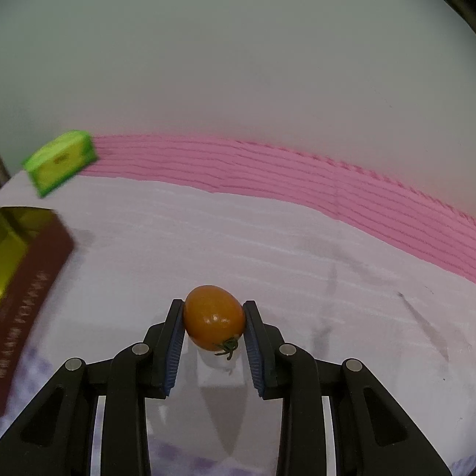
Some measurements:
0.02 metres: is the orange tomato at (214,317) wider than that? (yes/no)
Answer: yes
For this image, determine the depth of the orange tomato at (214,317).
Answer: 95 millimetres
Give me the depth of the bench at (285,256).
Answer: 198 millimetres
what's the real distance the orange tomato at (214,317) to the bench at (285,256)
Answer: 124 millimetres
